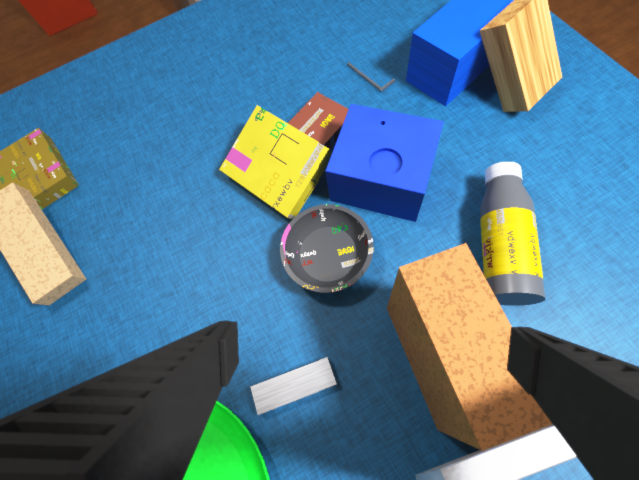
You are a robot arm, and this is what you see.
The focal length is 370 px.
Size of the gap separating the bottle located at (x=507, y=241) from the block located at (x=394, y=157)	4.8 cm
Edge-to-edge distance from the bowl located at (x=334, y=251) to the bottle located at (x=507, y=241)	9.2 cm
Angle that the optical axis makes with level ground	67°
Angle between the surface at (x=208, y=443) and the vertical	90°
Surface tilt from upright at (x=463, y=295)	90°
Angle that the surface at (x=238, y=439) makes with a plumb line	67°
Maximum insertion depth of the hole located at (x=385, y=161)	0.4 cm
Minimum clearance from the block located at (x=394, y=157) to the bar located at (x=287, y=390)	14.3 cm
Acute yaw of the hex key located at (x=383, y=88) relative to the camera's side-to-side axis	50°
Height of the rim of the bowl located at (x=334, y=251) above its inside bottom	1.8 cm
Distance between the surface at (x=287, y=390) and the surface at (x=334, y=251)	12.6 cm
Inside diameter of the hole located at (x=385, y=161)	2.8 cm
